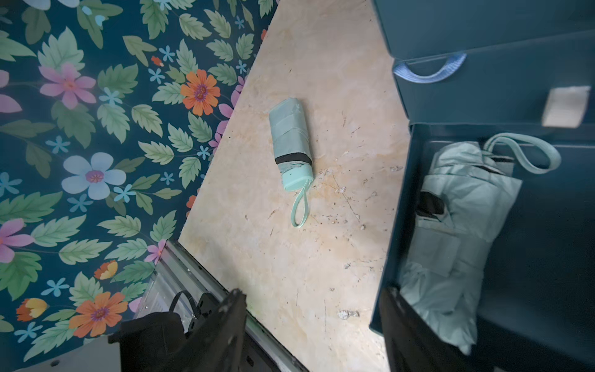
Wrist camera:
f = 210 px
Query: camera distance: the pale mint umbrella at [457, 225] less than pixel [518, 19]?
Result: no
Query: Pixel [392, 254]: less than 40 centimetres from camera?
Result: yes
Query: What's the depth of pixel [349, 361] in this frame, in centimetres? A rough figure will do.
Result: around 24 centimetres
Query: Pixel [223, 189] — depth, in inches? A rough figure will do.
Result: around 19 inches
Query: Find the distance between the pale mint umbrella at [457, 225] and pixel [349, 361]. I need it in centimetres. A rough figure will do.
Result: around 19 centimetres
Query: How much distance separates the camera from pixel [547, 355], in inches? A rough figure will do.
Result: around 6 inches
